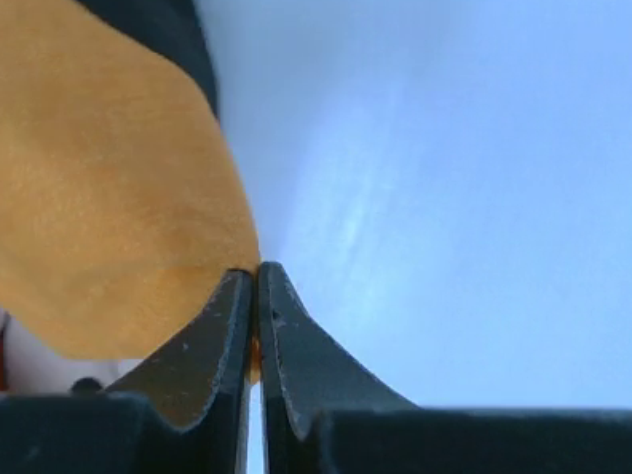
the spot at pixel (x=570, y=158) depth	11 in.
the spot at pixel (x=485, y=197) or the spot at pixel (x=147, y=447) nearer camera	The spot at pixel (x=147, y=447).
depth to the spot at pixel (x=377, y=292)	12 in.
the spot at pixel (x=519, y=142) camera depth	11 in.
